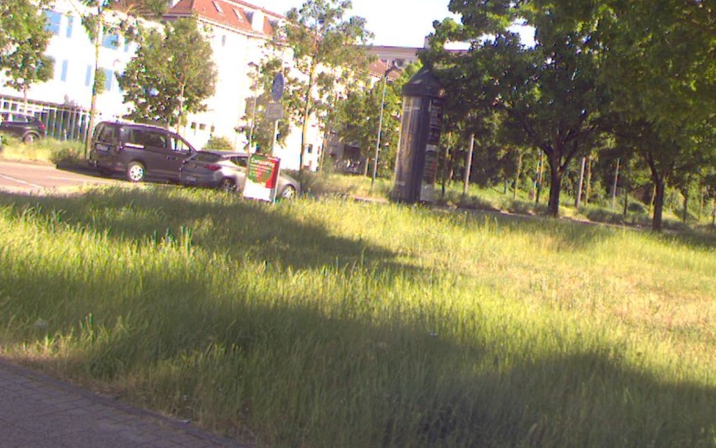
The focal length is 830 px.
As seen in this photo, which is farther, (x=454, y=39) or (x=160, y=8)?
(x=160, y=8)

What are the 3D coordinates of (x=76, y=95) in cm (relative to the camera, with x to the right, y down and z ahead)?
(-2215, -984, 6759)

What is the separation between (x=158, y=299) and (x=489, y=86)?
70.7 feet

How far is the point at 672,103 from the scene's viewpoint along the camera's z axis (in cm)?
960

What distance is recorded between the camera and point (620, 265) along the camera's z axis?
16.1 m

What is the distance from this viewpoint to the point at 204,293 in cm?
676

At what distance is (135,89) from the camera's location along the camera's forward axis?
60205 millimetres

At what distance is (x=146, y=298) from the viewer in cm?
644

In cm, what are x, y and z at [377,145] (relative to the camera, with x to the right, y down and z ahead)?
(196, -707, 7720)

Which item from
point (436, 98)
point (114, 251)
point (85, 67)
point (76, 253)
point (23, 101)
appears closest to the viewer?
point (76, 253)

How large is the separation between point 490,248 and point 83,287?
10.0 meters

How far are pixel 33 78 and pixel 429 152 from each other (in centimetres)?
3604

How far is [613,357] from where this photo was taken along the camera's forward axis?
616 cm

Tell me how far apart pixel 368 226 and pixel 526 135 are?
18.9 meters

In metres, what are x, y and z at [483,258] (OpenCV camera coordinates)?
(2.28, 0.58, 14.85)

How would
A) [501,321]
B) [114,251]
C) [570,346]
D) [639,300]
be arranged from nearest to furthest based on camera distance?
1. [570,346]
2. [501,321]
3. [114,251]
4. [639,300]

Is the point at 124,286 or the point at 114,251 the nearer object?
the point at 124,286

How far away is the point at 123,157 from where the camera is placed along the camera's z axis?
88.4 ft

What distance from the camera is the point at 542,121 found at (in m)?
27.3

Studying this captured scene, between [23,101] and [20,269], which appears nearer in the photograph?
[20,269]

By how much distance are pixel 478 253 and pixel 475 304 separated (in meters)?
7.05

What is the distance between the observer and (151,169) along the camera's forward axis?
27.7 meters

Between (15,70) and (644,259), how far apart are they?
48137 mm
